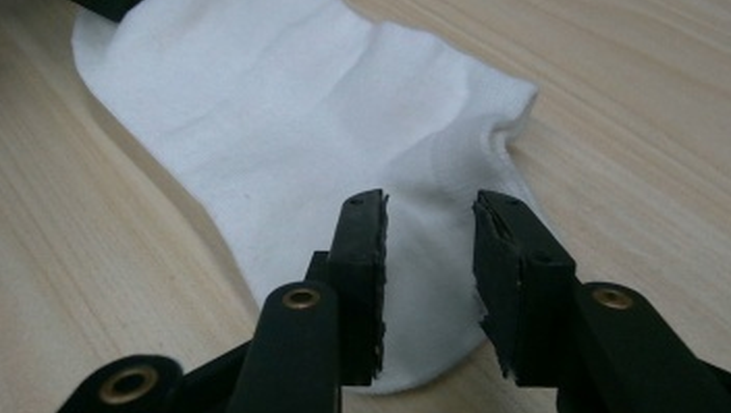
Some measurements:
In terms of distance to the camera, which is greater: point [154, 96] or point [25, 409]?
[A] point [154, 96] [B] point [25, 409]
Answer: A
Estimate depth: point [707, 96].
[A] 7.5 cm [B] 13.3 cm
Answer: B
distance camera point [200, 322]
[A] 6.5 cm [B] 12.0 cm
Answer: B
Please compute the straight-line distance between point [707, 96] and point [707, 131].
Answer: 1.4 cm.
